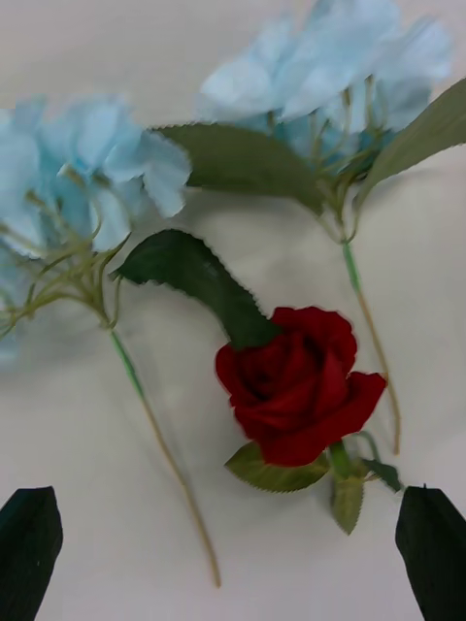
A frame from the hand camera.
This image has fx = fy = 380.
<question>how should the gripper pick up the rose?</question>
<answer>gently, without crushing the petals</answer>
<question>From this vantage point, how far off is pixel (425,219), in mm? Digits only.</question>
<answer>282</answer>
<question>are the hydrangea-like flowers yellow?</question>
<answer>no, they're light blue</answer>
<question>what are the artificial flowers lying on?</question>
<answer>They are lying on a plain, pale surface.</answer>
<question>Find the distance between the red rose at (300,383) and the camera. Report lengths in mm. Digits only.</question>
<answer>192</answer>
